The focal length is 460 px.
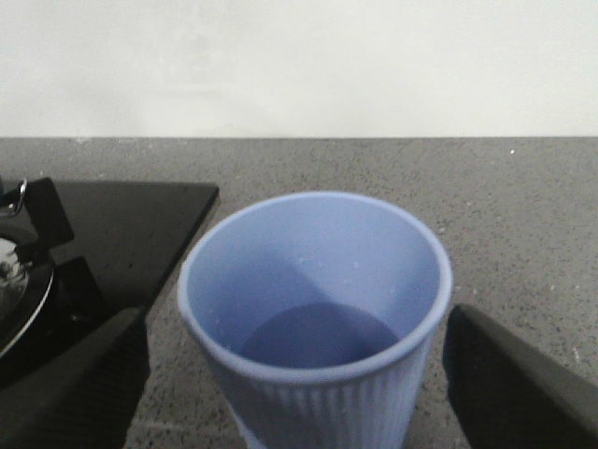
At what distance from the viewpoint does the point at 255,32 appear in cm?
41.5

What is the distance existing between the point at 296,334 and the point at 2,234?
0.238 metres

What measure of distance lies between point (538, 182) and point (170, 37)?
0.348 meters

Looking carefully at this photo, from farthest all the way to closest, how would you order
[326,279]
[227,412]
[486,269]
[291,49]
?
1. [291,49]
2. [486,269]
3. [227,412]
4. [326,279]

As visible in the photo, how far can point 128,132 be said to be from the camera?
0.500 m

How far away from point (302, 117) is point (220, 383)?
354 millimetres

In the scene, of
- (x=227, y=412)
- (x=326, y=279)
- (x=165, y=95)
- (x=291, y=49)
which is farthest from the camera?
(x=165, y=95)

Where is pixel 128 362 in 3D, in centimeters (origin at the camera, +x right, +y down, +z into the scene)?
(-3.6, 3.0, 9.5)

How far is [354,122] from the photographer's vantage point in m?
0.453

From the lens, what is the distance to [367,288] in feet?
0.608

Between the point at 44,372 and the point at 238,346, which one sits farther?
the point at 238,346

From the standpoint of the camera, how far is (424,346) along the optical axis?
131 mm

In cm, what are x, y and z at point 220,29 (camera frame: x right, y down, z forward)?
(-7.4, -16.8, 41.9)

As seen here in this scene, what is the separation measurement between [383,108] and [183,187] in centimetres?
20.2

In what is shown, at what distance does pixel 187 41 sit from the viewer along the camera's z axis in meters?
0.430

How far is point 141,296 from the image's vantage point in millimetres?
291

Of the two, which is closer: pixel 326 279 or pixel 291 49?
pixel 326 279

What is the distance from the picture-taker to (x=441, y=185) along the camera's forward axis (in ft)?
1.248

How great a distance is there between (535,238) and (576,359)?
0.101 m

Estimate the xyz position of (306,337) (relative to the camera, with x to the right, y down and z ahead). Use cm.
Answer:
(0.1, 5.2, 19.5)

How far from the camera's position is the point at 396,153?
0.428 m

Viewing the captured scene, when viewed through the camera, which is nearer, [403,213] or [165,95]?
[403,213]

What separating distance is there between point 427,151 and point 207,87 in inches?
8.74
